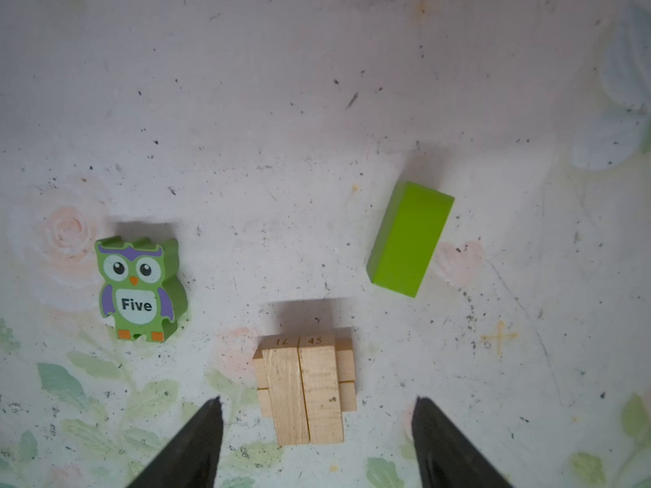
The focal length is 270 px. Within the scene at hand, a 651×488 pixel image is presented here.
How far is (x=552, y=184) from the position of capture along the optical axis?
0.605 feet

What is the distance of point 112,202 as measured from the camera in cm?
19.3

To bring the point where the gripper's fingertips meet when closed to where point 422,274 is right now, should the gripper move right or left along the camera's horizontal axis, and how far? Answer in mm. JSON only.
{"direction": "right", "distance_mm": 62}

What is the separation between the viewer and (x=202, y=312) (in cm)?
20.7

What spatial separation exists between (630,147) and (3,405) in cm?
51.7

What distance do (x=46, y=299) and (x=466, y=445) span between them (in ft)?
0.963

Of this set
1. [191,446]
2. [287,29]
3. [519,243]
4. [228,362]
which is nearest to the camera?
[191,446]

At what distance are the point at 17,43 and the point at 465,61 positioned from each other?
0.280 m

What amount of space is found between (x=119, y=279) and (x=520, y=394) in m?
0.310

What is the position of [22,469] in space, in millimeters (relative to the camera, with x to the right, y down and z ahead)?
(-293, 203, 242)

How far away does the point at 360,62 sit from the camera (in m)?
0.173

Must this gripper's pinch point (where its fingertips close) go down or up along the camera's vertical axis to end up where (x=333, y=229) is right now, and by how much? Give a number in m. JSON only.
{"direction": "up", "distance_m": 0.064}

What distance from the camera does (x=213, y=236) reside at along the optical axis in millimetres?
196

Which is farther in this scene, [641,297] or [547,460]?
[547,460]

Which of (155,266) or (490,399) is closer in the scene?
(155,266)

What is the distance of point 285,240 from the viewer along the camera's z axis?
19.5 centimetres

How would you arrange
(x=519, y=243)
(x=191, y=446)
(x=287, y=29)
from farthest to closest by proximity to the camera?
(x=519, y=243)
(x=287, y=29)
(x=191, y=446)

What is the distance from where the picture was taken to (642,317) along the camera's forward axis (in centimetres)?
20.0

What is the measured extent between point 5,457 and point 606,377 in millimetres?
529

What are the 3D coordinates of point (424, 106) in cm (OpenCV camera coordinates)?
(6.2, -8.0, 17.7)

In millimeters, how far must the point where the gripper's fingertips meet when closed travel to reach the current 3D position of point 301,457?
184

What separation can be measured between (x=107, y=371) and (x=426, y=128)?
0.302 m

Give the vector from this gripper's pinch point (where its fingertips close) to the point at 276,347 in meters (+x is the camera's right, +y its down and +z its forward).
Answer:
(-0.030, 0.010, 0.089)

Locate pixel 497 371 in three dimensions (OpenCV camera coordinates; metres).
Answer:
(0.132, 0.093, 0.211)

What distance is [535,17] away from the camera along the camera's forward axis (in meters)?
0.168

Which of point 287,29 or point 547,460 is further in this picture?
point 547,460

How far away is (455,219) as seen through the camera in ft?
0.623
